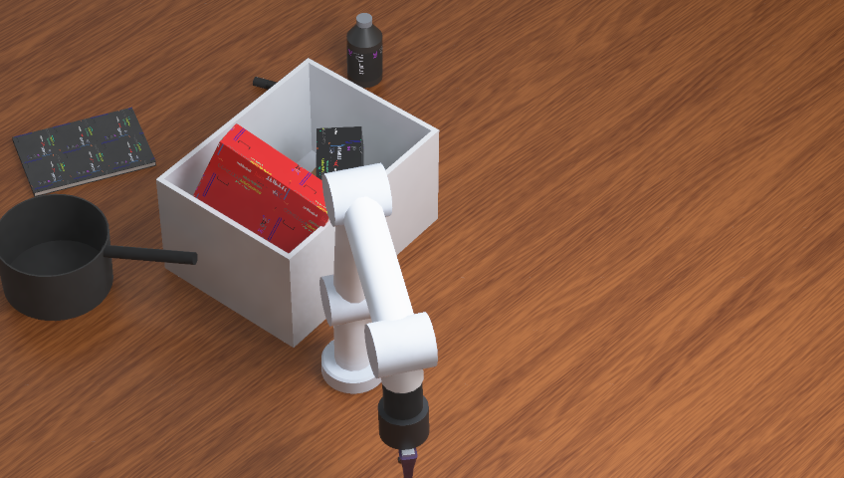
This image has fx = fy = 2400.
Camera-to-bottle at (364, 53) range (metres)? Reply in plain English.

About 4.52m from the camera.

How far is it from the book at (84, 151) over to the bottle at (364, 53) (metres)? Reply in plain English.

That's roughly 0.56m.

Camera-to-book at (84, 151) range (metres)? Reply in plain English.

The depth is 4.44m.

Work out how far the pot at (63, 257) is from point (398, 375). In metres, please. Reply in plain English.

About 0.93m.

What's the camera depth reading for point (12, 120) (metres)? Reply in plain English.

It's about 4.52m away.

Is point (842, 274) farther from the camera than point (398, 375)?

Yes

